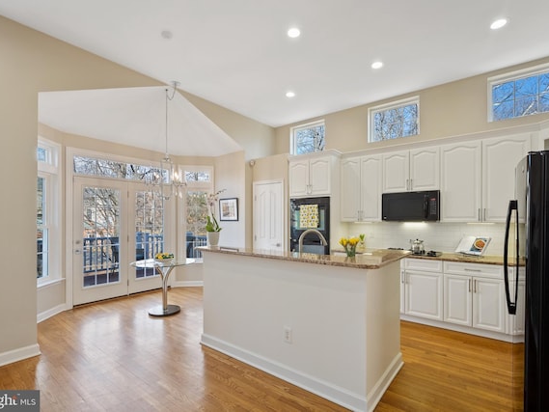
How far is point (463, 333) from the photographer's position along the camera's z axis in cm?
342

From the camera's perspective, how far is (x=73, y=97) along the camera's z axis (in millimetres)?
3655

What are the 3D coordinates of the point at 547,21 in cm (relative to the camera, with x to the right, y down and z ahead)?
(266, -179, 276)

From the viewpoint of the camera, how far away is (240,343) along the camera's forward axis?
2.84 m

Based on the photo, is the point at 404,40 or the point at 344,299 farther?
the point at 404,40

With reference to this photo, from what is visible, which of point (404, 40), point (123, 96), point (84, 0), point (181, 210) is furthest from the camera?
point (181, 210)

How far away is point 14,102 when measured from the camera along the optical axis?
2914 millimetres

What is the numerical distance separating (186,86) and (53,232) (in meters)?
2.92

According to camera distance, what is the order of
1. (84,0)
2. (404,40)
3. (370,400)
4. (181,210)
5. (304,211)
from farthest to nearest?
(181,210), (304,211), (404,40), (84,0), (370,400)

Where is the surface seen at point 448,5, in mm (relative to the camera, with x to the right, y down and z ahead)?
(1564, -1802, 2577)

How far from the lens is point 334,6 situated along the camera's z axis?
2.62 meters

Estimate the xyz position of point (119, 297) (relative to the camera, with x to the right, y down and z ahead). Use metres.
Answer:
(-2.70, 1.60, 5.16)

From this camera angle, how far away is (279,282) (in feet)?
8.27

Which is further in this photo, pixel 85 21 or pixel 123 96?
pixel 123 96

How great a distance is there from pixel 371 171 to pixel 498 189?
1606 millimetres

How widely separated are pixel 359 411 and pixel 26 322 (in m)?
3.24

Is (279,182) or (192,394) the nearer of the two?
(192,394)

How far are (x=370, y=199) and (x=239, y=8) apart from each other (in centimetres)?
307

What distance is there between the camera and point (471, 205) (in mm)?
3619

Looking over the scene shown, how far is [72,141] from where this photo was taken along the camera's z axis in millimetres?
4628

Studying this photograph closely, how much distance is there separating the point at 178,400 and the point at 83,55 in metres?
3.68

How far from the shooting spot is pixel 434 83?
412 centimetres

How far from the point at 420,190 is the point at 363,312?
2.59m
